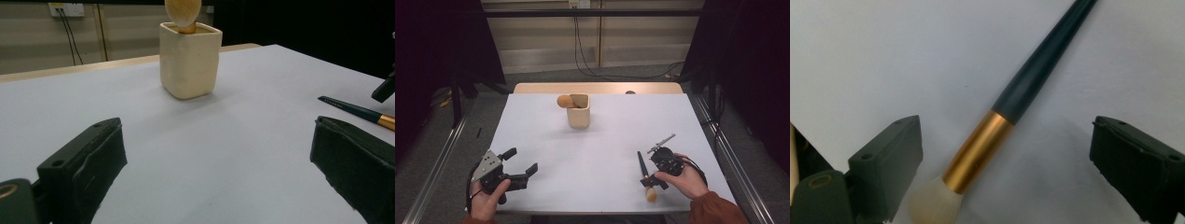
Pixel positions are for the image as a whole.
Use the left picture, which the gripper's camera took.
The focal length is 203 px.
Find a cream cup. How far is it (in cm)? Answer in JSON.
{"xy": [190, 60], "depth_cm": 29.9}
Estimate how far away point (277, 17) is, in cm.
124.8
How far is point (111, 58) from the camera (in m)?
1.456
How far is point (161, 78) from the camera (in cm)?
36.4
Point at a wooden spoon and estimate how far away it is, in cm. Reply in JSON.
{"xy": [183, 11], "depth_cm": 23.7}
